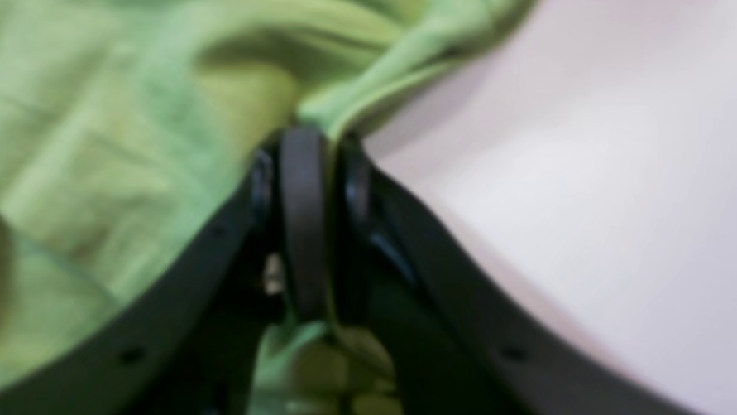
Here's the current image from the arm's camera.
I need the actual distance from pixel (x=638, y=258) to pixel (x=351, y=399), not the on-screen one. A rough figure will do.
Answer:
3 in.
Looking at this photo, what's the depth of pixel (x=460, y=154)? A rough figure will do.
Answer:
4 in.
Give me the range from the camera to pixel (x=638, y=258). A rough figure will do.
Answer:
4 in.
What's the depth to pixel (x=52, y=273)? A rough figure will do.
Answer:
4 in.
